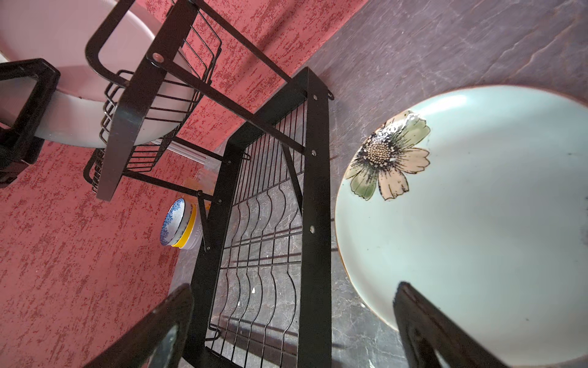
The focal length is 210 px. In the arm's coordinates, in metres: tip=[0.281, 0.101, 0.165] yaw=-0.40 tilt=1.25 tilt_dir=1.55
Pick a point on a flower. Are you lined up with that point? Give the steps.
Flower: at (386, 156)
Where the gripper would land if lowered straight down: (416, 312)
Offset right in the image ≈ 0.022 m (measured parallel to the ground, though from here the point appears left of the landing spot)
Offset up in the image ≈ 0.138 m
Image right, in the arm's axes = (cos(yaw), sin(yaw)) = (cos(-0.40), sin(-0.40)) = (0.921, -0.389)
Image up, in the arm's axes = (-sin(yaw), cos(yaw)) = (0.389, 0.921)
Move = offset right × image right + offset up × image up = 0.022 × (0.921, -0.389) + 0.138 × (0.389, 0.921) = (0.074, 0.119) m
Target = tip + move = (0.281, 0.101) + (0.074, 0.119) = (0.355, 0.220) m
Length of the move = √(0.074² + 0.119²) = 0.140 m
Lined up (within 0.02 m)? 0.140 ≥ 0.02, so no
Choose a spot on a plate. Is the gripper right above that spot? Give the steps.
Plate: at (462, 212)
Where the gripper would land if lowered straight down: (416, 312)
Offset right in the image ≈ 0.060 m
Offset up in the image ≈ 0.064 m
Image right, in the arm's axes = (cos(yaw), sin(yaw)) = (cos(-0.40), sin(-0.40)) = (0.921, -0.389)
Image up, in the arm's axes = (-sin(yaw), cos(yaw)) = (0.389, 0.921)
Move = offset right × image right + offset up × image up = 0.060 × (0.921, -0.389) + 0.064 × (0.389, 0.921) = (0.080, 0.036) m
Target = tip + move = (0.281, 0.101) + (0.080, 0.036) = (0.361, 0.137) m
Length of the move = √(0.080² + 0.036²) = 0.088 m
Lined up (within 0.02 m)? 0.088 ≥ 0.02, so no
